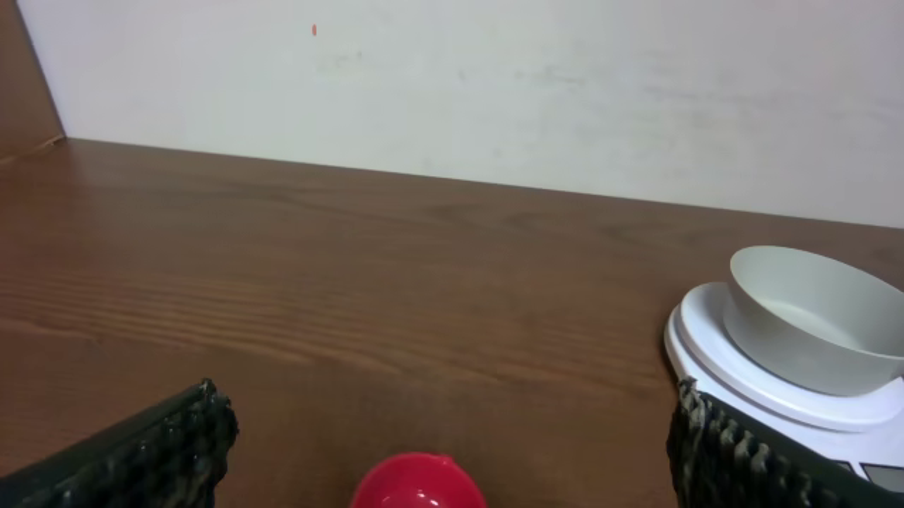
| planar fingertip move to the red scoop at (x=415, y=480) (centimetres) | 1.9 to the left, 12.7 down |
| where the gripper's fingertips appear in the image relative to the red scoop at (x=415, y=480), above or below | above |
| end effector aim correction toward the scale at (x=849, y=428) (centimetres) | 23.9 to the right, 14.4 down |
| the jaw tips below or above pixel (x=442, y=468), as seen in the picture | above |
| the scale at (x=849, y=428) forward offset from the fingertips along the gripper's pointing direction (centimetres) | 13.1 |
